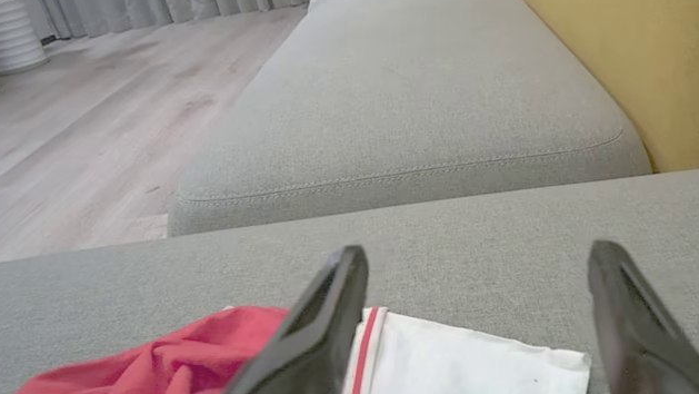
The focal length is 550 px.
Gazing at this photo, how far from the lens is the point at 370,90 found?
0.745 m

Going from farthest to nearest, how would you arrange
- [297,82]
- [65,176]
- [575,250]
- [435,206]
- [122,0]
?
[122,0], [65,176], [297,82], [435,206], [575,250]

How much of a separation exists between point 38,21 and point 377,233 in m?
4.141

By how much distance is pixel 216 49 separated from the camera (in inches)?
114.75

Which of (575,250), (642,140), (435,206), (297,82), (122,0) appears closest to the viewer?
(575,250)

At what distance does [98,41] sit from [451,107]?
3.491 metres

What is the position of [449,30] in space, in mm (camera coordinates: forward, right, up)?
(984, 180, 300)

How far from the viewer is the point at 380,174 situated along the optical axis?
0.605 meters

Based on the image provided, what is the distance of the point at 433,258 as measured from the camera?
366 millimetres

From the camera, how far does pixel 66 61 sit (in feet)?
10.900

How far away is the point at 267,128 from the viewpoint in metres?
0.720

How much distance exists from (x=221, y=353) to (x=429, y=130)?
1.468ft

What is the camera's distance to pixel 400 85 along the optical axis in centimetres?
74.3

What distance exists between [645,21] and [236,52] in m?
2.412

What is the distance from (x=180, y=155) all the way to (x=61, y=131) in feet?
2.266

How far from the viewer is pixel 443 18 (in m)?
1.072

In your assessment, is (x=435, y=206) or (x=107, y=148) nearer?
(x=435, y=206)

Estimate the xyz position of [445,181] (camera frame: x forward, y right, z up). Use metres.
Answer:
(0.589, 0.103, 0.016)

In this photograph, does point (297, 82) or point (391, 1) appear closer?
point (297, 82)

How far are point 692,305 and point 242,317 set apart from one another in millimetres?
245

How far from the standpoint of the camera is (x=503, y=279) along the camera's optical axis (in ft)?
1.074

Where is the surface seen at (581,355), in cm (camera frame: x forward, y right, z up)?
(24.6, 11.1, -7.7)

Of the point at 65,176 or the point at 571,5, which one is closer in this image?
the point at 571,5
